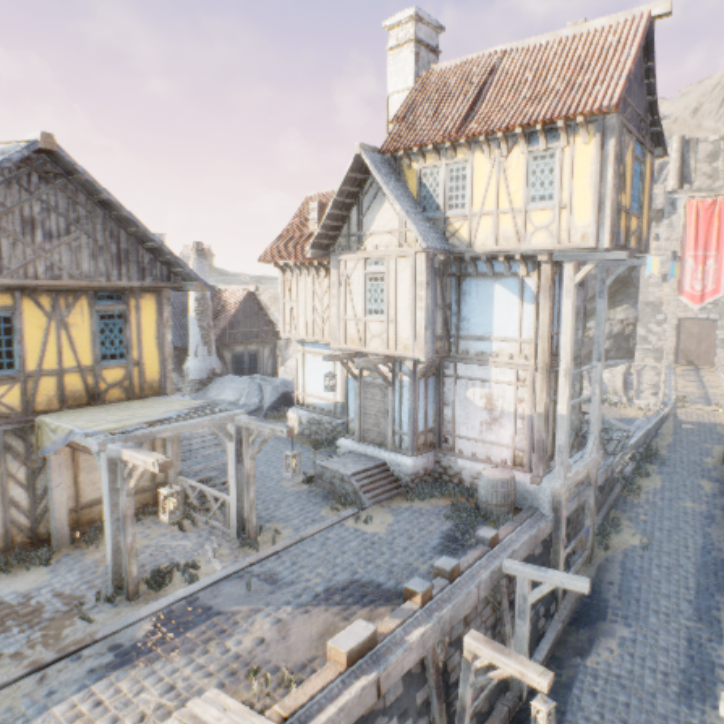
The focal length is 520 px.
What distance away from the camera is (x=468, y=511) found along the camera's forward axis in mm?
13752

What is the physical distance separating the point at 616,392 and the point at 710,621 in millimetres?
33626

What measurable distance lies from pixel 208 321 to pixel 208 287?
13.0 m

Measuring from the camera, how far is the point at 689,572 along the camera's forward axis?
14.6 meters

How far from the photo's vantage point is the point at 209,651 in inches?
351

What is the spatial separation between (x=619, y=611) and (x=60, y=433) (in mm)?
14406

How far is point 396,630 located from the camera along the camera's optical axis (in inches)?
356

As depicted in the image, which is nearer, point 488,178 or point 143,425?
point 143,425

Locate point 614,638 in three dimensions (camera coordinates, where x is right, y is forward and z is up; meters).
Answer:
(6.54, 12.84, -7.11)

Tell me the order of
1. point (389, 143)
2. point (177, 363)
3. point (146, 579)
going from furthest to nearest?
point (177, 363) > point (389, 143) > point (146, 579)

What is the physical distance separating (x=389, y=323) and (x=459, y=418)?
3522 mm

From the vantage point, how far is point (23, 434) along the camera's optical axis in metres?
12.3

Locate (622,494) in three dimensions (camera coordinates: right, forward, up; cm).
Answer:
(996, 1880, -502)

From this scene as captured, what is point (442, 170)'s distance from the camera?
46.1 ft

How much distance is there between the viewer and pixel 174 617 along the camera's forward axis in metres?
9.88

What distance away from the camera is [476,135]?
12.8 m

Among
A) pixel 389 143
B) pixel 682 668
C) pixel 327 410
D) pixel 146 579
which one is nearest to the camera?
pixel 146 579

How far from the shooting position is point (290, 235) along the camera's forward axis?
21113mm

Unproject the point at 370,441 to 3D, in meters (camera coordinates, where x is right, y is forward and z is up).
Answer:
(0.35, 16.66, -2.50)

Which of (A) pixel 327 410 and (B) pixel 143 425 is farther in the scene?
(A) pixel 327 410

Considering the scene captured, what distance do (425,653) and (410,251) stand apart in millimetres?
9780

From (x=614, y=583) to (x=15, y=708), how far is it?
1403cm

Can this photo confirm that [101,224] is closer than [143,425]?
No
